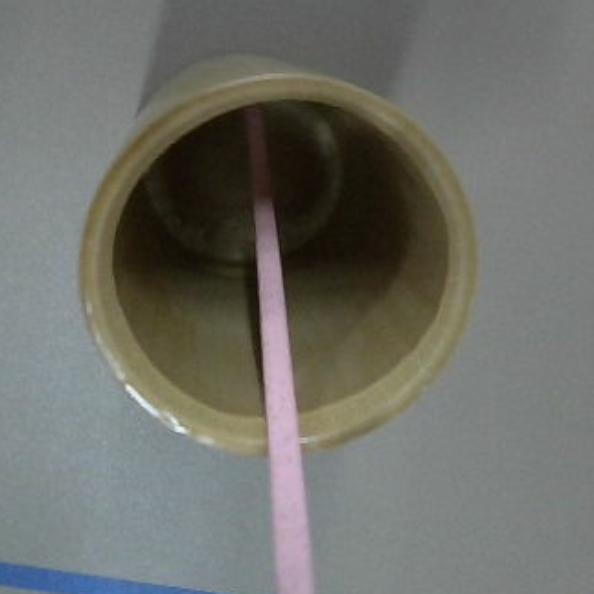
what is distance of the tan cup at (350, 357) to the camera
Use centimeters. 20.8 centimeters
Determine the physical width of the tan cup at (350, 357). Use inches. 3.3 inches
